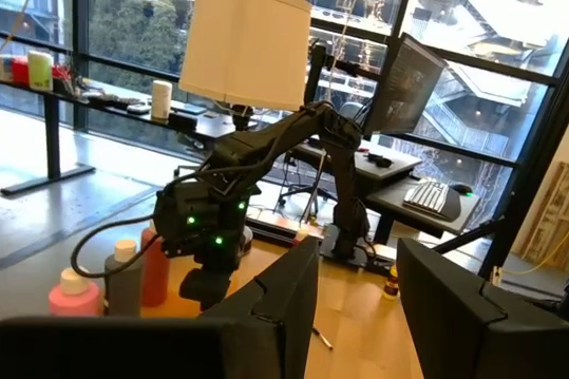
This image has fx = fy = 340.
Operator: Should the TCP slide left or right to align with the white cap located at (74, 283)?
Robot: left
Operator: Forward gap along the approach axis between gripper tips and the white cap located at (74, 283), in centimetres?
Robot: roughly 24.0 cm
